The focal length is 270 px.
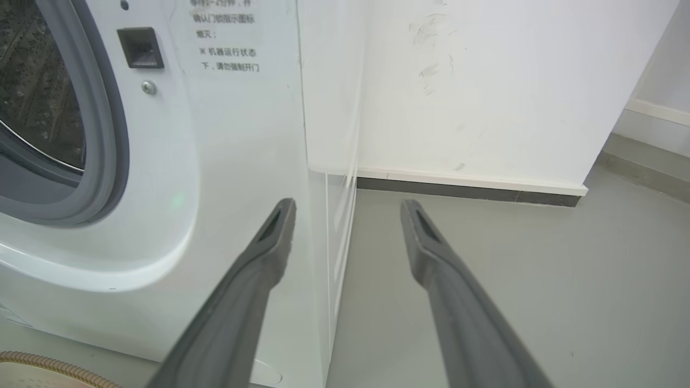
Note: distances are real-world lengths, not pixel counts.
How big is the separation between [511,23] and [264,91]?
2.255ft

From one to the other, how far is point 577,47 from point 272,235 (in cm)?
81.3

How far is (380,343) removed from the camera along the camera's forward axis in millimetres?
479

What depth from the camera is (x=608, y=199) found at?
828 millimetres

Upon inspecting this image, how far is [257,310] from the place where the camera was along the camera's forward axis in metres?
0.072

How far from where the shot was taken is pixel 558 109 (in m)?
0.655

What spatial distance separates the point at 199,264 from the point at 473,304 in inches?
8.96

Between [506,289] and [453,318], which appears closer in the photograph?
[453,318]

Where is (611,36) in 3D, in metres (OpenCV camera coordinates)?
(0.597, -0.340, 0.556)

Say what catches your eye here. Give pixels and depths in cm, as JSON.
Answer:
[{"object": "white wall", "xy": [485, 81], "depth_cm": 65.1}]

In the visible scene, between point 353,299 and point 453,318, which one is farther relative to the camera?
point 353,299

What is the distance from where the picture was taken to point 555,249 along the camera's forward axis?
2.155ft

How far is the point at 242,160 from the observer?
0.524 ft

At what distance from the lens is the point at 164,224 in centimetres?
23.5

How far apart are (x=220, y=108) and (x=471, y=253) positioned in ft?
2.187

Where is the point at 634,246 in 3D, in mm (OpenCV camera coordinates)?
(770, 149, 662)

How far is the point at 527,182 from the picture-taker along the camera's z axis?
2.512 ft

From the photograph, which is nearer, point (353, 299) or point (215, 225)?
point (215, 225)
